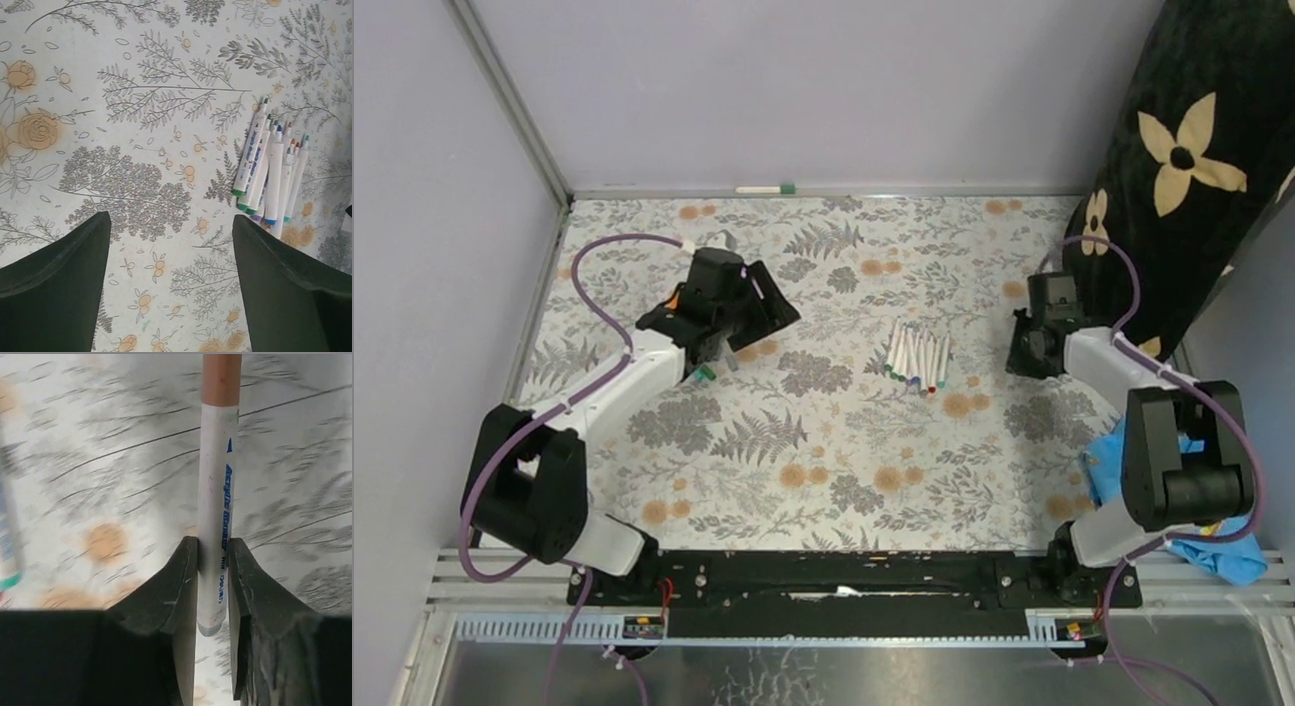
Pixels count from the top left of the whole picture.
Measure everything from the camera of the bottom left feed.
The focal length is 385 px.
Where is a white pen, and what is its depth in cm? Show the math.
Location: (218, 484)
Edge pixels: (200, 468), (233, 470)
Apparent size = √((233 - 200)² + (470 - 468)²) = 33 px
Actual size ≈ 1.2 cm
Distance from the camera = focal length · actual size / apparent size = 385 · 1.2 / 33 = 14.0 cm
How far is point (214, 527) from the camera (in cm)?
13.6
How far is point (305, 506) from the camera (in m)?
0.170
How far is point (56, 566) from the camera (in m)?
0.195
